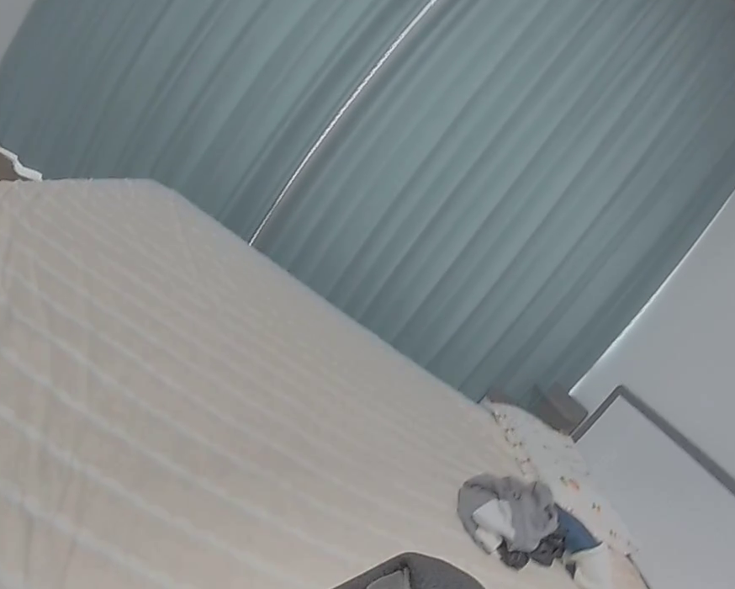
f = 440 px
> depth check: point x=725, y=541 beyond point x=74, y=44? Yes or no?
No.
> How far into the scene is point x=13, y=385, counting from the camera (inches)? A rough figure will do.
Around 16 inches.
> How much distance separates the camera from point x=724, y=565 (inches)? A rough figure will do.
Around 32 inches.
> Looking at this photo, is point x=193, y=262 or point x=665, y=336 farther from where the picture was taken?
Point x=665, y=336.
